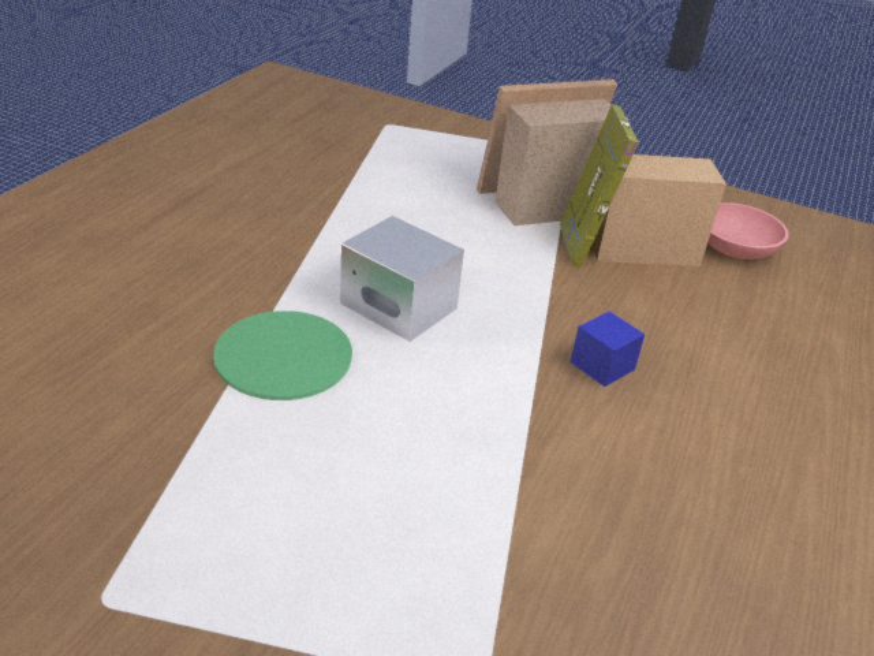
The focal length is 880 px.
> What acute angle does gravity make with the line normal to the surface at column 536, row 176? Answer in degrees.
90°
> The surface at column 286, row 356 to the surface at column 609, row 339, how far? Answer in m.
0.235m
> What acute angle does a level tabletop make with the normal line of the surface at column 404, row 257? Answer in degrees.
90°
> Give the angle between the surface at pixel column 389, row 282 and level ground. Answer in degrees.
90°
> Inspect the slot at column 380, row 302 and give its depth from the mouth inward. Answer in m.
0.008m
